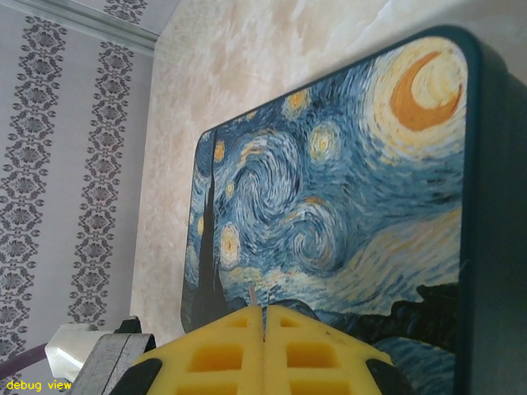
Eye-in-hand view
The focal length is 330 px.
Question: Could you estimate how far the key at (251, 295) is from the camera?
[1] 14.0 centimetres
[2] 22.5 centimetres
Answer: 1

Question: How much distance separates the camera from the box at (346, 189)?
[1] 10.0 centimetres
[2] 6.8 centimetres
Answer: 1

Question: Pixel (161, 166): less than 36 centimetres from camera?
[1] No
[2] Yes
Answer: 1

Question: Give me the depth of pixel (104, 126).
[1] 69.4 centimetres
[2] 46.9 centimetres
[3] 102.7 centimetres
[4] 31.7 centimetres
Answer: 1

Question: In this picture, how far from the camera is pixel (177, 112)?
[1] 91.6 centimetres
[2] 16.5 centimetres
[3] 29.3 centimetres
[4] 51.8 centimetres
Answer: 4

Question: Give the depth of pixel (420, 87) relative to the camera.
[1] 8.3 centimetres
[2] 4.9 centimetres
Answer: 1

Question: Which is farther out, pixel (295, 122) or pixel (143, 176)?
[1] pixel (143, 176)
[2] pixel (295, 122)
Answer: 1

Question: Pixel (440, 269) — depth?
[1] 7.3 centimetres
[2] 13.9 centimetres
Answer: 1

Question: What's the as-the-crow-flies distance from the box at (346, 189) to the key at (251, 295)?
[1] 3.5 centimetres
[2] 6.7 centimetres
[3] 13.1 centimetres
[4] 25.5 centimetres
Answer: 2

